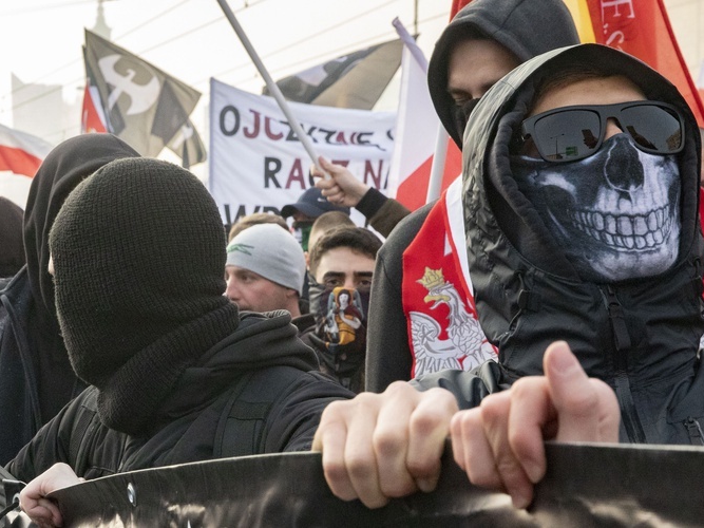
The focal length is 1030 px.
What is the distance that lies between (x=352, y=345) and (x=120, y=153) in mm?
1324

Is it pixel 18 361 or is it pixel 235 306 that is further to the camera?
pixel 18 361

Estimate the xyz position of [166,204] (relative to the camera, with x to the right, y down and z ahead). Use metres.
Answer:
(-0.37, -0.12, 2.03)

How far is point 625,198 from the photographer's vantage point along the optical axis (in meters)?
1.60

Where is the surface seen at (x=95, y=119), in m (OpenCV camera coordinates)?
(-2.53, -1.42, 10.13)

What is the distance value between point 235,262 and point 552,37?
190 cm

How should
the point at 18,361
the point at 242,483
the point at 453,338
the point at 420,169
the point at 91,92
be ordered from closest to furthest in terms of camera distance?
the point at 242,483
the point at 453,338
the point at 18,361
the point at 420,169
the point at 91,92

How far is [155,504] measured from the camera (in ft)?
4.51

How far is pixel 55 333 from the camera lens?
2985mm

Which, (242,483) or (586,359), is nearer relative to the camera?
(242,483)

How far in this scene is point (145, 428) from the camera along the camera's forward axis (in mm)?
1973

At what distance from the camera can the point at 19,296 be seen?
9.85ft

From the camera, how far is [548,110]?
1658 millimetres

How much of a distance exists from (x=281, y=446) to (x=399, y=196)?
156 inches

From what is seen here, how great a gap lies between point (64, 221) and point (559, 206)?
99 cm

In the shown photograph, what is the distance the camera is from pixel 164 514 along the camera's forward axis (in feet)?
4.44

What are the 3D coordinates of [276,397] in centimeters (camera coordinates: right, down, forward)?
(-14, 24, 187)

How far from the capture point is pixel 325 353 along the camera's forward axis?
13.1 ft

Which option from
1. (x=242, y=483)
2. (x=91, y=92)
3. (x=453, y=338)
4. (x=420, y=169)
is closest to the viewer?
(x=242, y=483)

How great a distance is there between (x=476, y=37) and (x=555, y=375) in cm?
219

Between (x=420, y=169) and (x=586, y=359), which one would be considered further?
(x=420, y=169)

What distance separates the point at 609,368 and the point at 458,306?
934mm

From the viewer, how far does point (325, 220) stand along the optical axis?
553cm
